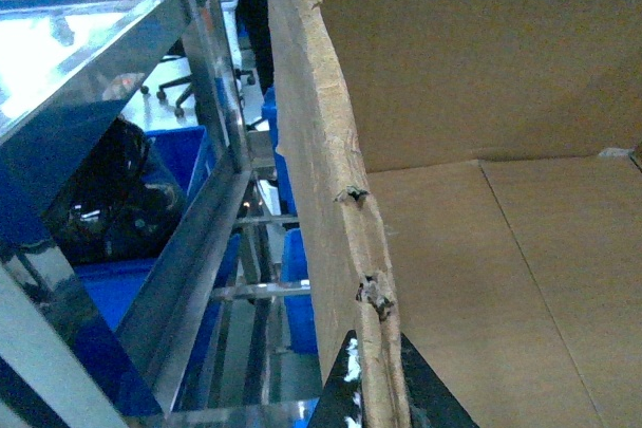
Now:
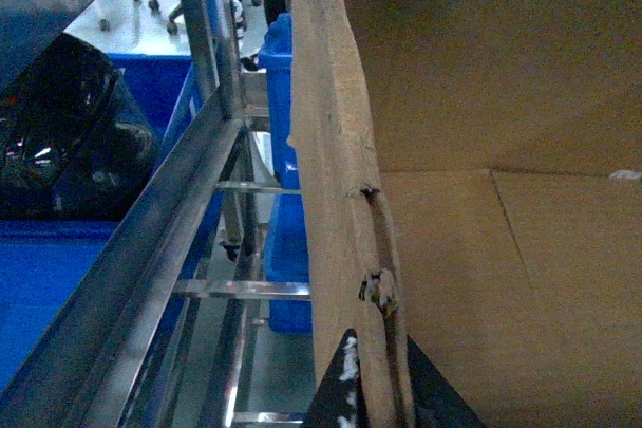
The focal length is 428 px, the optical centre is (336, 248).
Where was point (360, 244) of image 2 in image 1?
moved
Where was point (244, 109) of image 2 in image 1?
[252, 162]
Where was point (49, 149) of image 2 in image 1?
[99, 209]
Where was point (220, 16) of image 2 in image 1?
[226, 92]
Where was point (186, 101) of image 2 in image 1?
[202, 162]
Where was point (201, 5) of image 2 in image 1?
[210, 84]
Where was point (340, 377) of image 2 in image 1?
on the gripper
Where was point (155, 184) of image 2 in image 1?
[189, 219]
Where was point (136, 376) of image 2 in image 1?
[191, 350]
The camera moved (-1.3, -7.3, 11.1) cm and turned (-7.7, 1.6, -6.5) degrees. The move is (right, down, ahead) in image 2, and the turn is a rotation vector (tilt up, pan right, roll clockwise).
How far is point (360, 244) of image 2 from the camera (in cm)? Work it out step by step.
Match in image 1: it moved, so can't triangulate
Estimated depth ≈ 8.3 cm
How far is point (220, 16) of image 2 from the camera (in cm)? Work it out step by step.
Match in image 1: (226, 92)
Lens distortion: small
With the camera's turn undone = (226, 92) rotated by (7.7, -1.6, 6.5) degrees = (229, 8)
Disparity in x = 229 - 220 = 9 px, too small to triangulate
Estimated depth ≈ 65.0 cm
